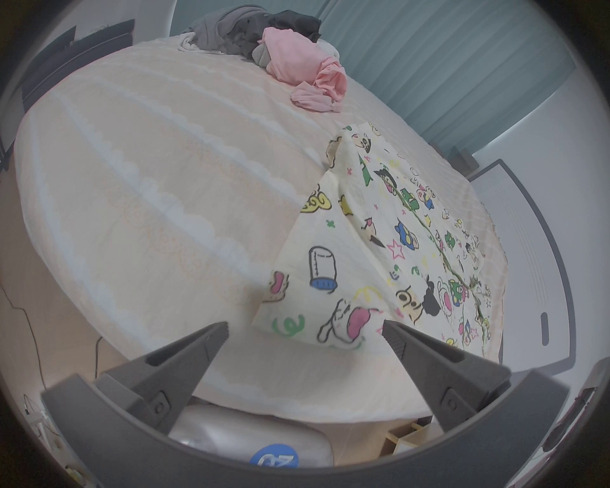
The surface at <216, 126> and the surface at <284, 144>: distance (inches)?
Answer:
3.1 inches
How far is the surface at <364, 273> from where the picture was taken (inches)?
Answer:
5.4 inches
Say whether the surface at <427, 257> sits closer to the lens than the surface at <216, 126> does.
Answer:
no
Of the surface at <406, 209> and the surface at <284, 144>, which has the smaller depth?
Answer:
the surface at <284, 144>
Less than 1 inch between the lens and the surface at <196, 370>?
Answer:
no
